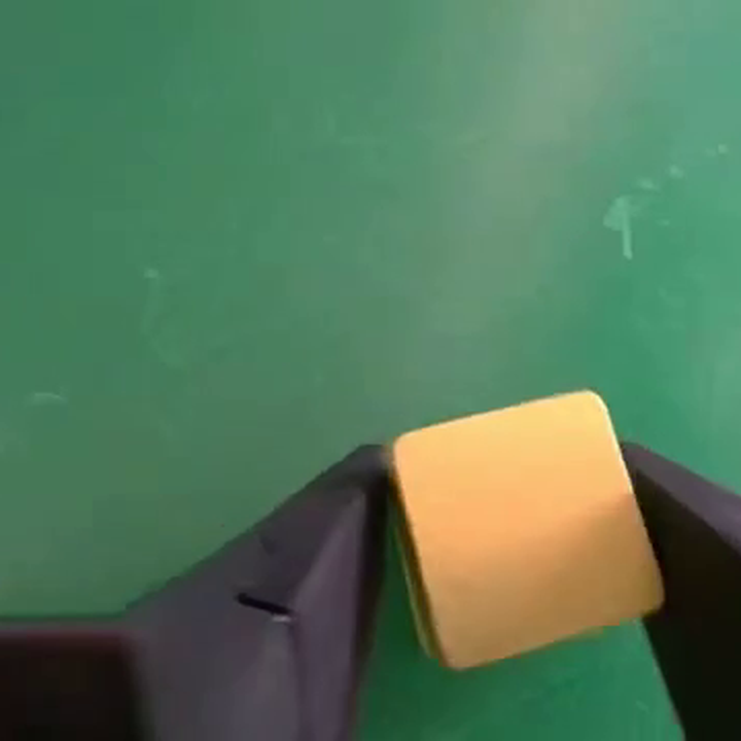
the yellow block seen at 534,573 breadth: 3.0 cm.
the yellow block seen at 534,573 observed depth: 8.3 cm.
